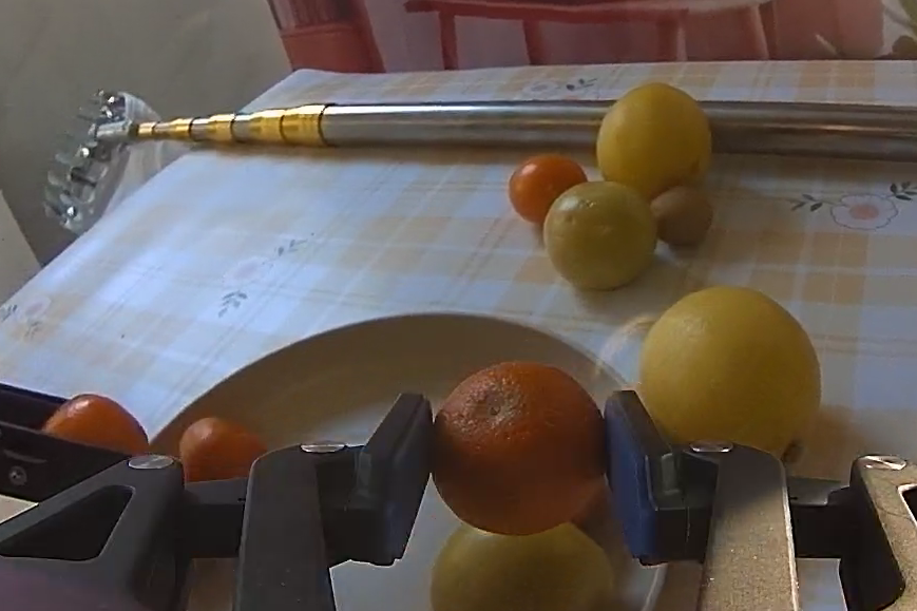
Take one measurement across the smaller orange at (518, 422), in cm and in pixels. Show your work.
Physical size ≈ 3.2 cm
Edges: (518, 361), (518, 535)
Size in the image = 535 - 361 = 174 px
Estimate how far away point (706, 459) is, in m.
0.099
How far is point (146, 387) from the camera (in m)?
0.352
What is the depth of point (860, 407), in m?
0.248
